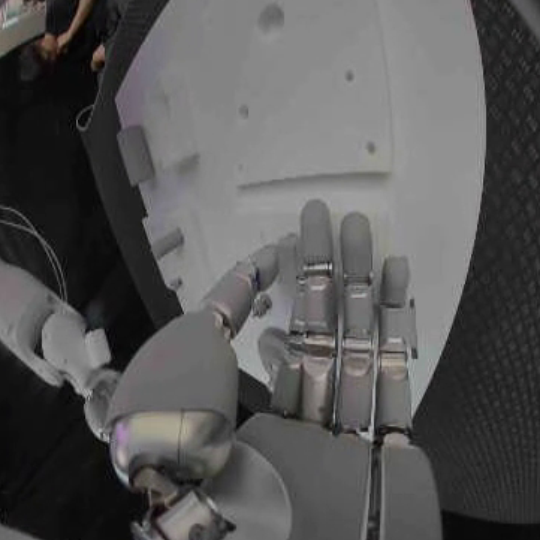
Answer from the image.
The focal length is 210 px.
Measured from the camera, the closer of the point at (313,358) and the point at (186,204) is the point at (313,358).
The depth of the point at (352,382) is 0.080 meters.
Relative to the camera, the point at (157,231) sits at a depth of 0.261 meters.
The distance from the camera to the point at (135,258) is 0.455 meters.
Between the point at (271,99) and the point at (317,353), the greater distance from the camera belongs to the point at (271,99).
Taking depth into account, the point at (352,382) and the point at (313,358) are 0.021 meters apart.
